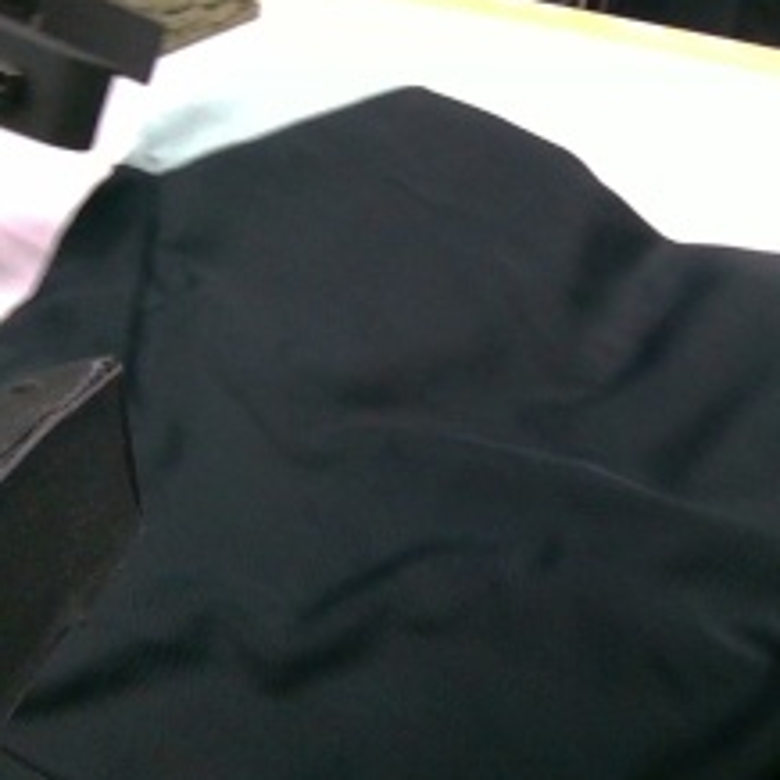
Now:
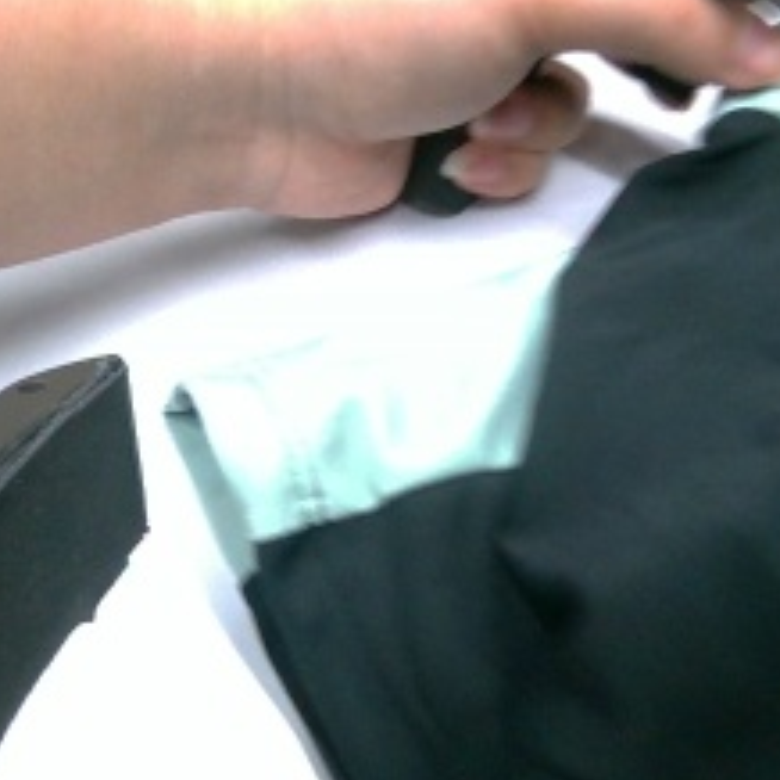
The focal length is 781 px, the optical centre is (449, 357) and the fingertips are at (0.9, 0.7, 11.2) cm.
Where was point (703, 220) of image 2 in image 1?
[89, 259]
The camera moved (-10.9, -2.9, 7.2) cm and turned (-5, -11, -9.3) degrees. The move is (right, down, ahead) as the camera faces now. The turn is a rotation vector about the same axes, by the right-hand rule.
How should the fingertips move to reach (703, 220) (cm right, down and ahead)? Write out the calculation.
Same point in image 1: (89, 259)
Lens distortion: small
Corrected for the turn = (89, 259) rotated by (5, 11, 9.3) degrees = (277, 155)
Shift in x = 277 - 703 = -426 px
Pixels from centre = 277 - 449 = -172 px
Depth = (focal length · move right - pixels from centre · move ahead) / shift = (781 · (-10.9) - (-172) · 7.2) / (-426) = (-8512.9 - (-1238.4)) / (-426) = -7274.5 / (-426) = 17.1 cm
Right of the camera = (x - centre x) · depth / focal length = (703 - 449) · 17.1 / 781 = 5.6 cm
Down from the camera = (y - centre y) · depth / focal length = (220 - 357) · 17.1 / 781 = -3.0 cm
From the fingertips = (right, down, depth) - fingertips = (5.6, -3.0, 17.1) - (0.9, 0.7, 11.2) = (4.7, -3.7, 5.9) cm
Between the fingers? no
